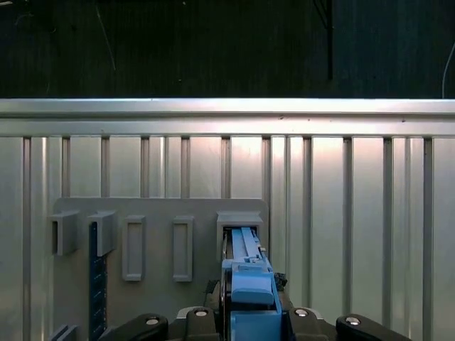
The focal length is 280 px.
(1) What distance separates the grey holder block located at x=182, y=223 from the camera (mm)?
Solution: 258 mm
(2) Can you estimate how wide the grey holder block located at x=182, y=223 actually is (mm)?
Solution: 18 mm
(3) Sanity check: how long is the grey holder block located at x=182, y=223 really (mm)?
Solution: 60 mm
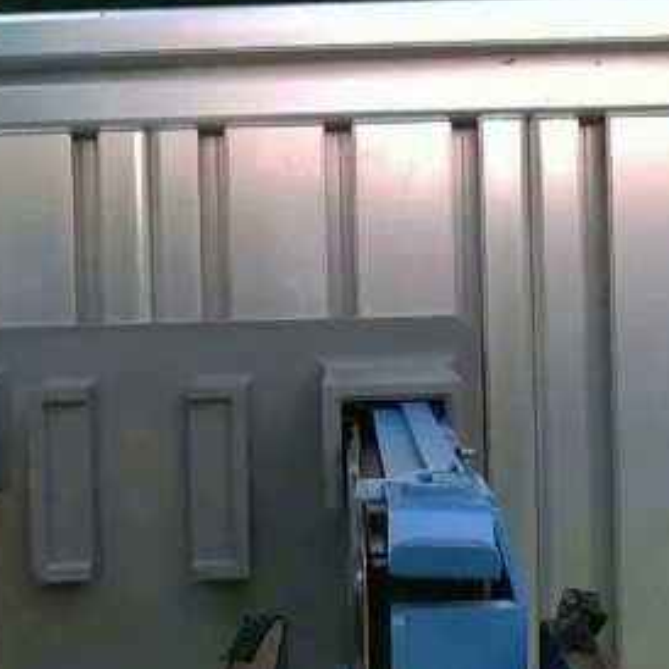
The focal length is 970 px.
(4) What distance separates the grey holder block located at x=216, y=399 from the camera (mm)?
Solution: 287 mm
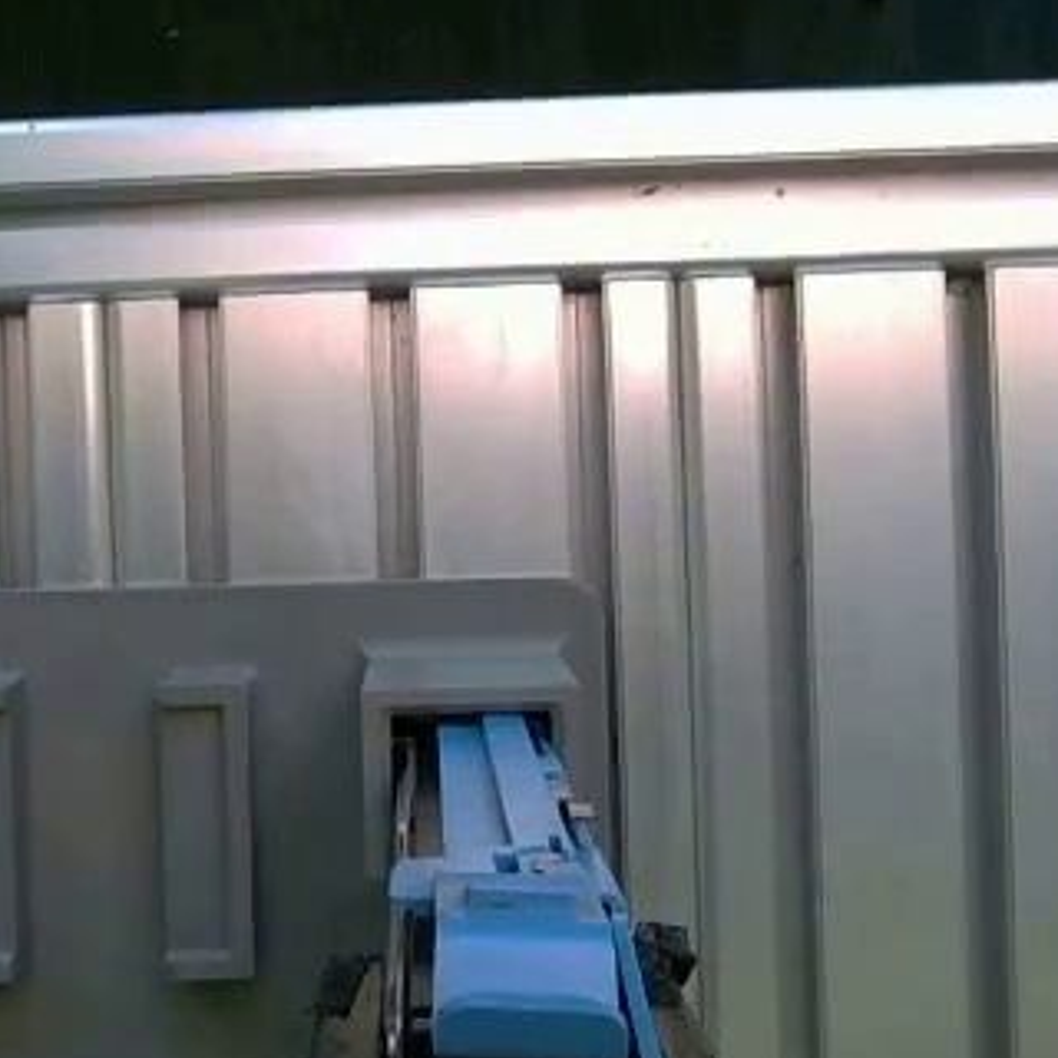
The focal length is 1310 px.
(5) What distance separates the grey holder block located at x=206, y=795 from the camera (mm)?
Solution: 256 mm
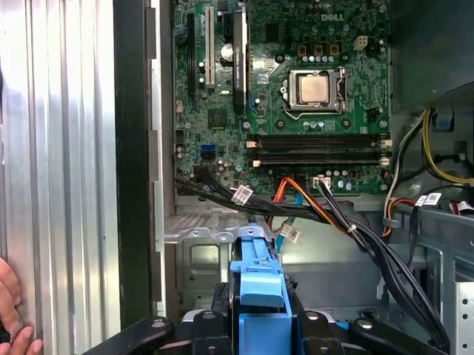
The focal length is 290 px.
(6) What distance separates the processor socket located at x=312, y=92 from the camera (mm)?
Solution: 327 mm
